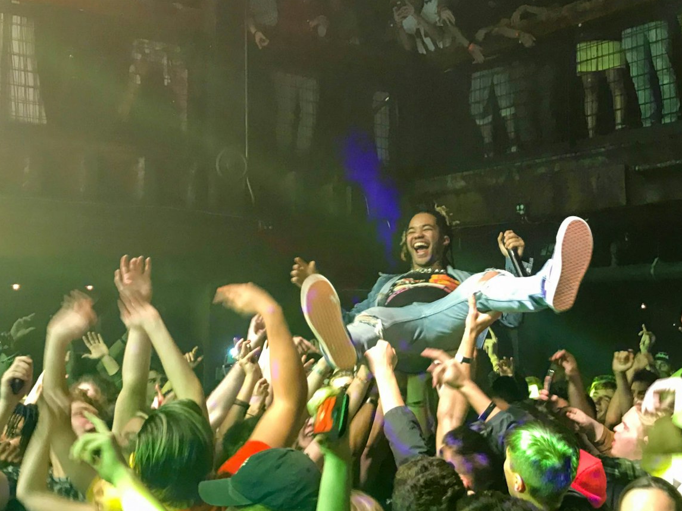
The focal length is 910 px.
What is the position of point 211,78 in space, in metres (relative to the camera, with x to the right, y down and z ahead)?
(-1.12, -1.54, 7.95)

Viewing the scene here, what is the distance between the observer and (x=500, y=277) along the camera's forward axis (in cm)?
354

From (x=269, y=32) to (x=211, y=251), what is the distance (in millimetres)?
2089

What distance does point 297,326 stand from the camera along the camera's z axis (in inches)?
330

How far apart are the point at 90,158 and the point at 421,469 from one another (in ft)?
19.8

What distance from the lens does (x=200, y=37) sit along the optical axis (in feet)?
26.3

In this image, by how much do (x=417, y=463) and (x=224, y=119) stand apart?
624 centimetres

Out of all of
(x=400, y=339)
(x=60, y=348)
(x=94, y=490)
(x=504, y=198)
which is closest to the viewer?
(x=94, y=490)

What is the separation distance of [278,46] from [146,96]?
4.26 ft

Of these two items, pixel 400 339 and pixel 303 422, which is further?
pixel 400 339

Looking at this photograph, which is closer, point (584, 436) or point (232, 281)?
point (584, 436)

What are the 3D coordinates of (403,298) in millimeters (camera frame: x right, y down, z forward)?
(277, 192, 4054)

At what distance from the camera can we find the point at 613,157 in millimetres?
6620

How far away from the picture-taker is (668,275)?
6.98 metres

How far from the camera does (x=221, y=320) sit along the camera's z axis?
25.8 feet

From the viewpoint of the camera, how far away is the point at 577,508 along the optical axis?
93.2 inches

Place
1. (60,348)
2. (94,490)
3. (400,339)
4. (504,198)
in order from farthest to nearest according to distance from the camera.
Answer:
(504,198)
(400,339)
(60,348)
(94,490)

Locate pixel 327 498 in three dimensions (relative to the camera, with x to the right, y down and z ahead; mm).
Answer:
(-24, 467, 1777)

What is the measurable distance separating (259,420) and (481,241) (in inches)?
205

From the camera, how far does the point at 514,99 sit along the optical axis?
7.86 m

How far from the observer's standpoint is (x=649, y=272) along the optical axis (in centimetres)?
704

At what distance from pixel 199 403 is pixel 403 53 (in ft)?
21.4

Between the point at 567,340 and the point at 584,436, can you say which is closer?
the point at 584,436
